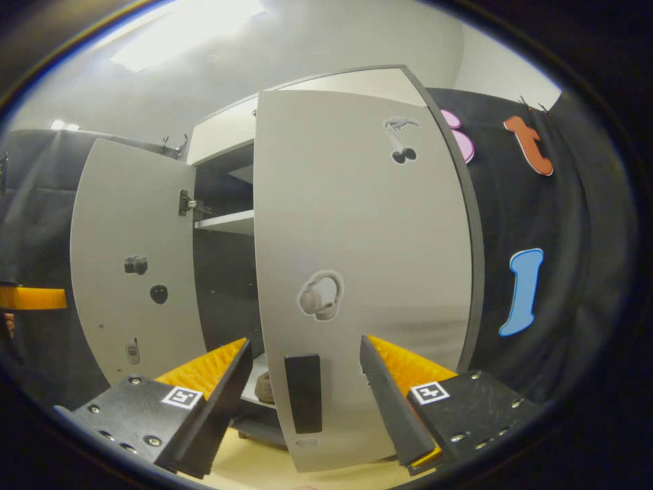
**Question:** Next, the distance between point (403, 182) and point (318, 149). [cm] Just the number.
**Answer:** 9.8

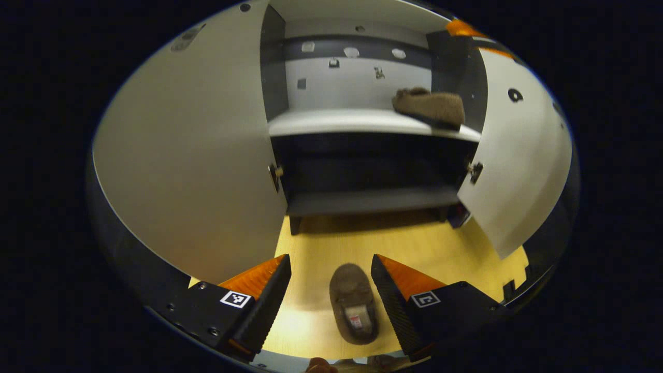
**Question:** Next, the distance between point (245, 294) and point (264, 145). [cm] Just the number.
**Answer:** 25.7

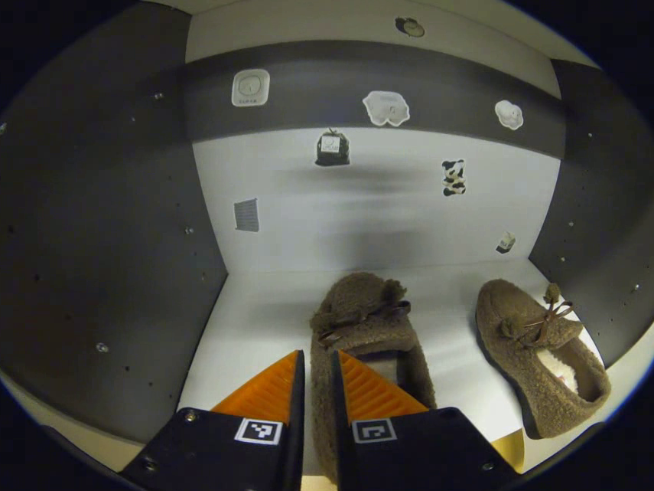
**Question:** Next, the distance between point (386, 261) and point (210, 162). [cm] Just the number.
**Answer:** 26.3

